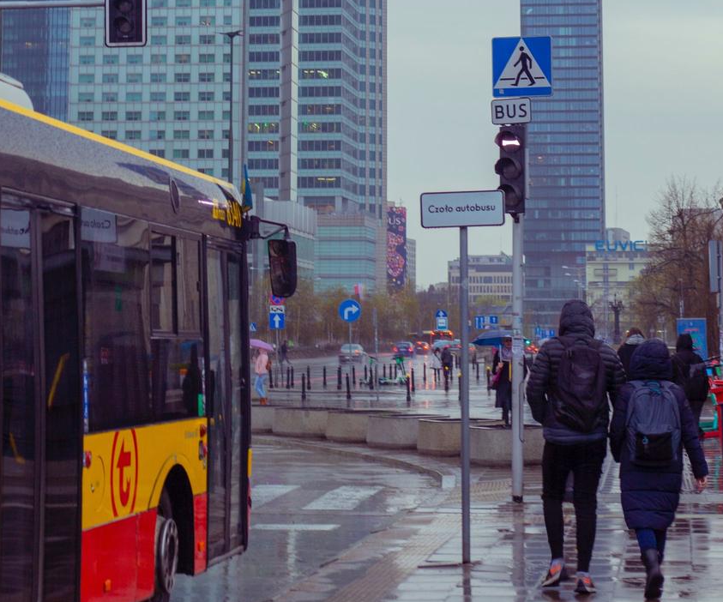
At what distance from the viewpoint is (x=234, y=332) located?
1000cm

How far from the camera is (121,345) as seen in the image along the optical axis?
7.70 meters

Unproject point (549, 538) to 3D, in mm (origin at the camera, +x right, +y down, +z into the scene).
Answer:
(1302, 1650, 9509)

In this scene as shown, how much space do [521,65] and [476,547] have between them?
17.9 ft

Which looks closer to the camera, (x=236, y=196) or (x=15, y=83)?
(x=15, y=83)

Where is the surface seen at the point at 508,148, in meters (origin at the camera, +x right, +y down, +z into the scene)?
(1.52, -1.58, 14.22)

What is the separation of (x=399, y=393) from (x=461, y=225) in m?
40.1

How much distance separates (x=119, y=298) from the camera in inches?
304

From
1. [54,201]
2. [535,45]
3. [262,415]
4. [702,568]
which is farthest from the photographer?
[262,415]

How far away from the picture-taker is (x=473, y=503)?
15.1 meters

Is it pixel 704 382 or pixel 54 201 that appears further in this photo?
pixel 704 382

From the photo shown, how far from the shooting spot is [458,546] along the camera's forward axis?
1171 centimetres

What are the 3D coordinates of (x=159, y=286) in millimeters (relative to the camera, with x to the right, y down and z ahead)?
(-1235, -87, 8422)

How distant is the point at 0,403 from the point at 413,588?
4332 mm

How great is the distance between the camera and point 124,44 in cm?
1653

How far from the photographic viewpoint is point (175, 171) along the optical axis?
9.01m

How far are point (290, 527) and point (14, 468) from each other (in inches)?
331

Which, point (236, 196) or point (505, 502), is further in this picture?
point (505, 502)

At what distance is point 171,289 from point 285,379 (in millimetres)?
54774

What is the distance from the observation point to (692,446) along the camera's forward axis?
9.05 metres

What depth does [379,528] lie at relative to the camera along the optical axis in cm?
1416

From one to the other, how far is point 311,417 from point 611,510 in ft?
44.9

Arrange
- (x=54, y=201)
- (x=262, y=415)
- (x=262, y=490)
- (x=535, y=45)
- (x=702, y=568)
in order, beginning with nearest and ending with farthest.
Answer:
(x=54, y=201)
(x=702, y=568)
(x=535, y=45)
(x=262, y=490)
(x=262, y=415)
